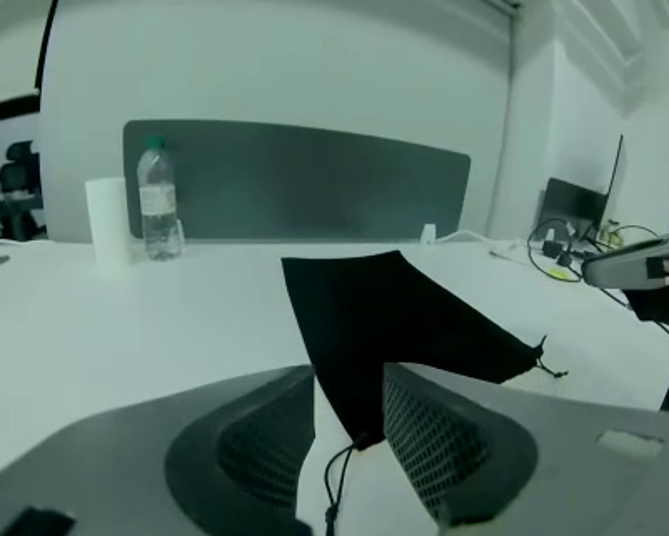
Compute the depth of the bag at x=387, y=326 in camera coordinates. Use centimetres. about 30.4 cm
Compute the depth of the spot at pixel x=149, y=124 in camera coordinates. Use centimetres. about 37.5 cm
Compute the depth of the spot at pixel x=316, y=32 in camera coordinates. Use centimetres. about 56.5 cm
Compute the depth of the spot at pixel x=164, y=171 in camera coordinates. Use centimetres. about 37.3 cm
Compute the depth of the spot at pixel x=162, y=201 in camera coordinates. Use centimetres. about 38.3 cm
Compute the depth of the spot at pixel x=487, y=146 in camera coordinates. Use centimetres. about 86.0 cm
